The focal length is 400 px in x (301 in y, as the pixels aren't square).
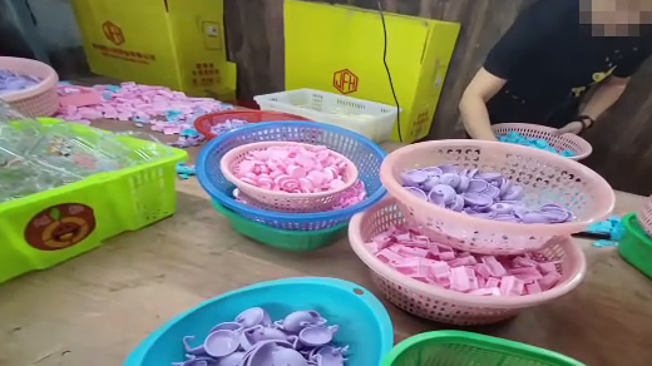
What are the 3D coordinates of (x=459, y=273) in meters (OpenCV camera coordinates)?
(0.176, 0.159, 0.489)

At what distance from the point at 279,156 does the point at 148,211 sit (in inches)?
11.24

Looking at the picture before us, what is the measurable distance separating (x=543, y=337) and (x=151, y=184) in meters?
0.73

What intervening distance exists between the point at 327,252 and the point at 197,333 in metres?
0.30

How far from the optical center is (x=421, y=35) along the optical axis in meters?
1.68

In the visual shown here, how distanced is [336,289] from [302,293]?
2.06 inches

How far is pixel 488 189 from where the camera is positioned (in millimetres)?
668

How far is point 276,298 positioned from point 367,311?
0.13 m

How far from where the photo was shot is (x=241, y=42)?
2881 mm

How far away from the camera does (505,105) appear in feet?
4.28

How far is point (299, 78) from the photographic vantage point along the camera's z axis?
2181 millimetres

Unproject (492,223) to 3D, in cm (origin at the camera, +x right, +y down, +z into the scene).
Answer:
(21.6, 6.9, 48.5)

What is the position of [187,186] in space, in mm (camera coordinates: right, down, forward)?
(-302, 17, 958)

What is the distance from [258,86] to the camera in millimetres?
2964

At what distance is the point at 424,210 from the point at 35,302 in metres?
0.57

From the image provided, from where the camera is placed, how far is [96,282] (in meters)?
0.64

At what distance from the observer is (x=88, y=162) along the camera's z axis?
2.365 ft

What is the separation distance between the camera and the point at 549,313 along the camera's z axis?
57.4cm
